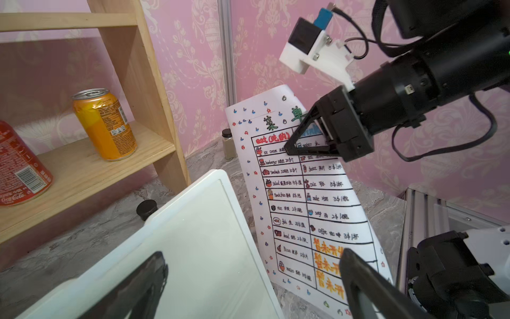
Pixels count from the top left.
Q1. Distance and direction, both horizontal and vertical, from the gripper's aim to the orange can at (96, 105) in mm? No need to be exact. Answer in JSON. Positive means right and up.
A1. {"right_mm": -253, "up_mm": 27}

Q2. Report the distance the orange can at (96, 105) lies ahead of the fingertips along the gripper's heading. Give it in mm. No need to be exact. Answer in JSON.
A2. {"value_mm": 231}

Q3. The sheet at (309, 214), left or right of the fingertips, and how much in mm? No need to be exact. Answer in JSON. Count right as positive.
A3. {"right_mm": 79}

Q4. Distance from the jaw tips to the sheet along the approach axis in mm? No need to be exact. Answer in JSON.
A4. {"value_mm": 129}

